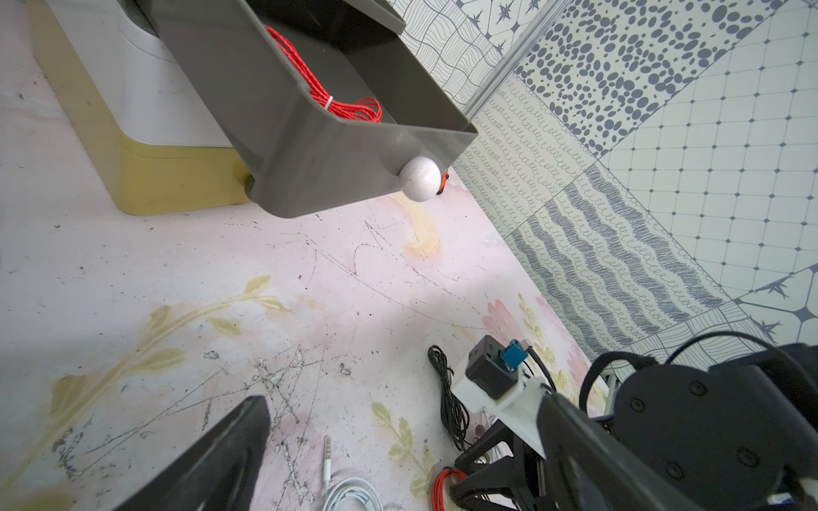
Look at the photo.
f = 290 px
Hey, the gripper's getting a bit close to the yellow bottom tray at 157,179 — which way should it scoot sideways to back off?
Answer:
right
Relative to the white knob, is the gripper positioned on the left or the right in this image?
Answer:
left
